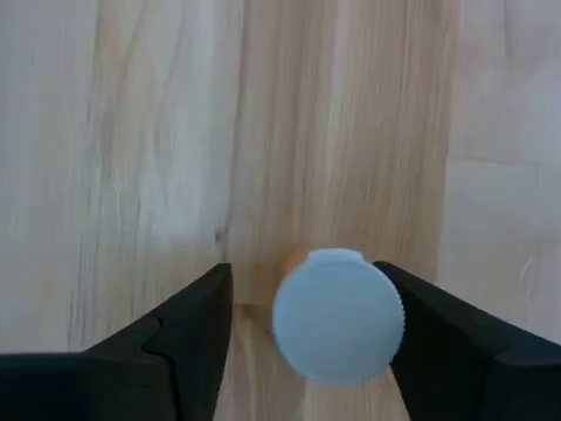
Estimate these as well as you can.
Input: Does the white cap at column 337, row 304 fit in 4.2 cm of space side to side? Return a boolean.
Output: True
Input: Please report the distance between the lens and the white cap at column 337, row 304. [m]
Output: Roughly 0.075 m from the viewpoint.
